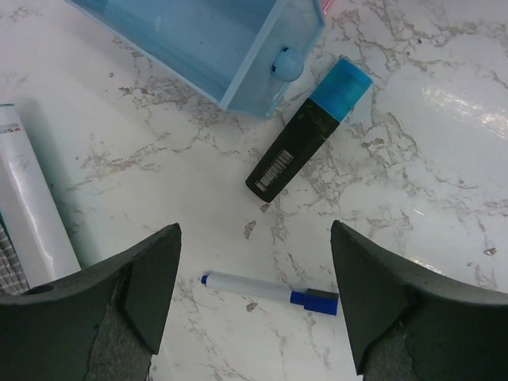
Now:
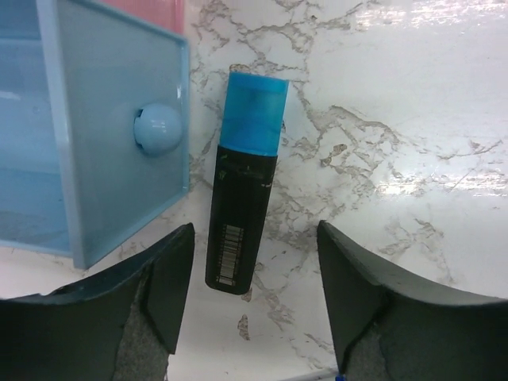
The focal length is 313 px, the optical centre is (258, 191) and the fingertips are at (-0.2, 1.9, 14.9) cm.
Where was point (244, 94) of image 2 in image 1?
[343, 74]
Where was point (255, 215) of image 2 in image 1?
[304, 153]
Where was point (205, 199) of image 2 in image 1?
[274, 131]
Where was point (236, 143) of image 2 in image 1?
[321, 101]
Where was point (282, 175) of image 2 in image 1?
[334, 139]
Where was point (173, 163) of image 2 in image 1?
[274, 93]
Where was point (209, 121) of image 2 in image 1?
[308, 81]
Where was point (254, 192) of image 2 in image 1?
[314, 137]
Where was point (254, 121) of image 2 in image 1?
[339, 94]
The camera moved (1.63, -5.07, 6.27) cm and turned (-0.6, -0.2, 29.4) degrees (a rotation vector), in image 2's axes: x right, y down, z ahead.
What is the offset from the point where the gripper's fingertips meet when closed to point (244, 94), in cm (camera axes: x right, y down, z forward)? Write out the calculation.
Same point in image 1: (343, 74)
Lens distortion: small
Without the rotation = (343, 74) rotated by (0.6, 0.2, -29.4) degrees = (275, 43)
Shift in y = 43 - 94 = -51 px
Pixels from centre = 43 - 191 = -148 px
Depth = (focal length · move down - pixels from centre · move ahead) / shift = (313 · (-5.07) - (-148) · 6.27) / (-51) = (-1586.91 - (-927.96)) / (-51) = -658.95 / (-51) = 12.9 cm
Right of the camera = (x - centre x) · depth / focal length = (244 - 258) · 12.9 / 313 = -0.6 cm
Down from the camera = (y - centre y) · depth / focal length = (94 - 191) · 12.9 / 313 = -4.0 cm
From the fingertips = (right, down, depth) - fingertips = (-0.6, -4.0, 12.9) - (-0.2, 1.9, 14.9) = (-0.4, -5.9, -2.0) cm
Would closing now pinch that exact spot? no
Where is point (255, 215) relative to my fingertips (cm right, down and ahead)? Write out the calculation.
Same point in image 1: (304, 153)
Lens distortion: small
Without the rotation = (304, 153) rotated by (0.6, 0.2, -29.4) degrees = (280, 132)
Shift in y = 132 - 215 = -83 px
Pixels from centre = 132 - 191 = -59 px
Depth = (focal length · move down - pixels from centre · move ahead) / shift = (313 · (-5.07) - (-59) · 6.27) / (-83) = (-1586.91 - (-369.93)) / (-83) = -1216.98 / (-83) = 14.7 cm
Right of the camera = (x - centre x) · depth / focal length = (255 - 258) · 14.7 / 313 = -0.1 cm
Down from the camera = (y - centre y) · depth / focal length = (215 - 191) · 14.7 / 313 = 1.1 cm
From the fingertips = (right, down, depth) - fingertips = (-0.1, 1.1, 14.7) - (-0.2, 1.9, 14.9) = (0.1, -0.8, -0.2) cm
Would closing now pinch that exact spot? yes
